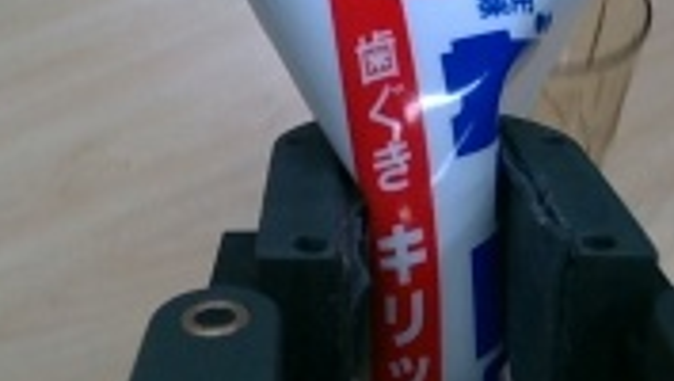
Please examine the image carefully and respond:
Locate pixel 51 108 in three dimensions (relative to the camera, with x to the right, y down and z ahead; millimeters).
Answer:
(-134, -39, 386)

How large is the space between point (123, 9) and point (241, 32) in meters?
0.07

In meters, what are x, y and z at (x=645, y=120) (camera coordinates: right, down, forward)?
(0.140, -0.032, 0.376)

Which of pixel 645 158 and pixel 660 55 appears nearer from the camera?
pixel 645 158

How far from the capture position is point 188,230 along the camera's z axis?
1.103 feet

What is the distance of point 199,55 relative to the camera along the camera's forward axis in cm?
41.0

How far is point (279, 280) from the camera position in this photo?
0.08 metres

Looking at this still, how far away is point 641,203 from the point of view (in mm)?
342

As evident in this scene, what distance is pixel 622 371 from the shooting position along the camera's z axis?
8.0cm

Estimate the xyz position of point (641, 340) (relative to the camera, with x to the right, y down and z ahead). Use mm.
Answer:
(27, 13, 76)

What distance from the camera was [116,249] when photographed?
1.083ft

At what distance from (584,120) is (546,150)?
0.18 m

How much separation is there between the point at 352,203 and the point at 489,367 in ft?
0.08

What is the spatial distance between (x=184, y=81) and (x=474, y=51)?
0.32 metres

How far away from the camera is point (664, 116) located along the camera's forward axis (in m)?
0.38

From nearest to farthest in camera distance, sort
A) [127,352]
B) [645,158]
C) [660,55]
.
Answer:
1. [127,352]
2. [645,158]
3. [660,55]

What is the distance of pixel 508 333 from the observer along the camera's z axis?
0.316ft

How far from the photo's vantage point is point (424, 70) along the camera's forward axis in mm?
90

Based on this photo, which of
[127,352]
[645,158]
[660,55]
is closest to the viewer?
[127,352]

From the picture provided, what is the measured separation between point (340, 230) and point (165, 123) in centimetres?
30.7

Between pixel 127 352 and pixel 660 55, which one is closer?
pixel 127 352

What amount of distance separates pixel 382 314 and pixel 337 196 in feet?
0.05
